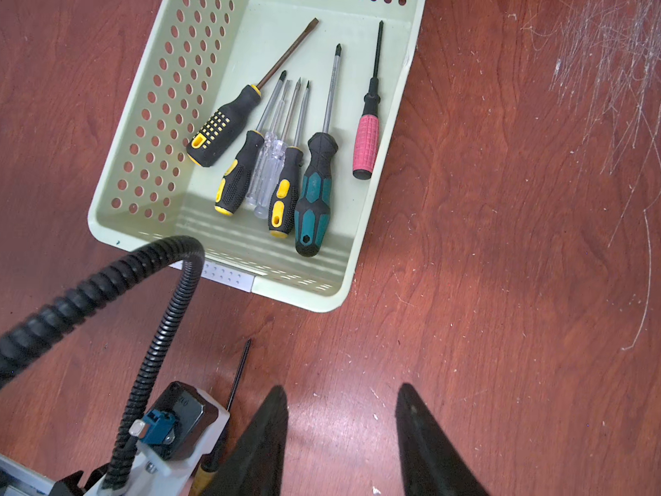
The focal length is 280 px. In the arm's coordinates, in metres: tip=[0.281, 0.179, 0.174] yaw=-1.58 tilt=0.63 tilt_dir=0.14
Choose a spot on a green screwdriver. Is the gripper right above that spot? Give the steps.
Green screwdriver: at (312, 212)
Where the gripper would land: (369, 334)
Gap right in the image ≈ -0.049 m
Gap up in the image ≈ 0.102 m
Image right, in the arm's axes = (cos(yaw), sin(yaw)) = (cos(-1.58), sin(-1.58)) = (-0.009, -1.000)
Image up, in the arm's axes = (-sin(yaw), cos(yaw)) = (1.000, -0.009)
Move = gap right * image right + gap up * image up = -0.049 * (-0.009, -1.000) + 0.102 * (1.000, -0.009) = (0.102, 0.048) m
New position = tip + move = (0.281, 0.179) + (0.102, 0.048) = (0.383, 0.227) m
Distance to move = sqrt(0.102^2 + 0.048^2) = 0.113 m
Lined up (within 0.02 m)? 0.113 >= 0.02, so no
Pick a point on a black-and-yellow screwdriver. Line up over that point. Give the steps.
Black-and-yellow screwdriver: at (224, 126)
Where the gripper would land: (369, 334)
Gap right in the image ≈ -0.144 m
Gap up in the image ≈ 0.189 m
Image right, in the arm's axes = (cos(yaw), sin(yaw)) = (cos(-1.58), sin(-1.58)) = (-0.009, -1.000)
Image up, in the arm's axes = (-sin(yaw), cos(yaw)) = (1.000, -0.009)
Move = gap right * image right + gap up * image up = -0.144 * (-0.009, -1.000) + 0.189 * (1.000, -0.009) = (0.190, 0.142) m
New position = tip + move = (0.281, 0.179) + (0.190, 0.142) = (0.471, 0.321) m
Distance to move = sqrt(0.190^2 + 0.142^2) = 0.237 m
Lined up already (within 0.02 m)? 0.237 >= 0.02, so no
